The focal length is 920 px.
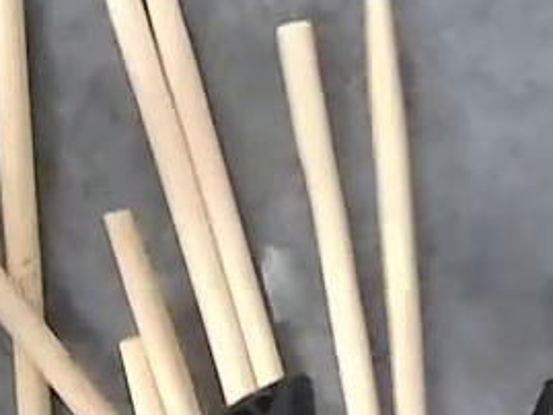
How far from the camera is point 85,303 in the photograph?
175 mm

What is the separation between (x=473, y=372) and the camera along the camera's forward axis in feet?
0.55

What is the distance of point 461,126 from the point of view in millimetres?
165

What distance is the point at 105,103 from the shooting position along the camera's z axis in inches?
6.74

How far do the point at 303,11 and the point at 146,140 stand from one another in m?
0.04

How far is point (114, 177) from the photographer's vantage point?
0.566ft

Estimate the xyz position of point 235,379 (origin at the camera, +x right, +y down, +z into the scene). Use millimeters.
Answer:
(-8, 32, 172)

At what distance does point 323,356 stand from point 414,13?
0.07 m

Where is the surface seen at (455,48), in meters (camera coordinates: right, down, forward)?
(0.032, -0.028, 0.164)

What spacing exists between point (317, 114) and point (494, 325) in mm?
51

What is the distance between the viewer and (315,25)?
16.7cm

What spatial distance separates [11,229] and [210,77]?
44mm

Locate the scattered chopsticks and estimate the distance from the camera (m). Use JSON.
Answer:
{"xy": [327, 237], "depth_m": 0.167}

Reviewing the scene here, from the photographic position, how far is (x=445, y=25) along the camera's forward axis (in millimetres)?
164

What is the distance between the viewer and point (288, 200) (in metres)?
0.17
